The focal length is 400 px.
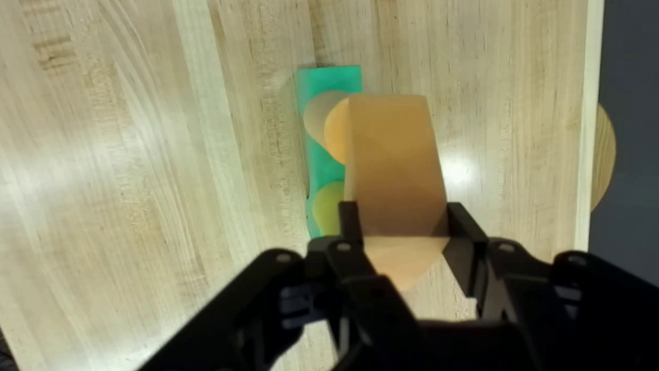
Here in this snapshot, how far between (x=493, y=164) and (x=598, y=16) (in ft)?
0.560

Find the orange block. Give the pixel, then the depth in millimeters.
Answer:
(397, 179), 171 millimeters

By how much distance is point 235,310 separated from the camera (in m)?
0.095

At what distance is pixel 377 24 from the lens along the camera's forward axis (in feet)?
1.120

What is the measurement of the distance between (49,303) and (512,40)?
48.5cm

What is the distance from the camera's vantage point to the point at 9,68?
29.9 cm

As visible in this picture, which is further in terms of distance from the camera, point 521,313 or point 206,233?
point 206,233

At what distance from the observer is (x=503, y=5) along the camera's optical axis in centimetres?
35.8

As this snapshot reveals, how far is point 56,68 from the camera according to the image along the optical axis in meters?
0.305

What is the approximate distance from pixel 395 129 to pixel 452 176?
0.237 metres

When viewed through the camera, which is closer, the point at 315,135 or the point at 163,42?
the point at 315,135

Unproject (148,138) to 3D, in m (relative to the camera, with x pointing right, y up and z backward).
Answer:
(-0.152, 0.039, -0.332)

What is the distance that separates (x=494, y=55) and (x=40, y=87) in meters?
0.386

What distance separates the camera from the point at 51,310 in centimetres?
35.6

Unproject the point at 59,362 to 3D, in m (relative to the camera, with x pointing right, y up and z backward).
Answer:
(-0.252, -0.165, -0.371)

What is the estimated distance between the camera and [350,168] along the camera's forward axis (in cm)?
17.9

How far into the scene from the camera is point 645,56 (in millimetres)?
769

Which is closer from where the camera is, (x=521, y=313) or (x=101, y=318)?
(x=521, y=313)
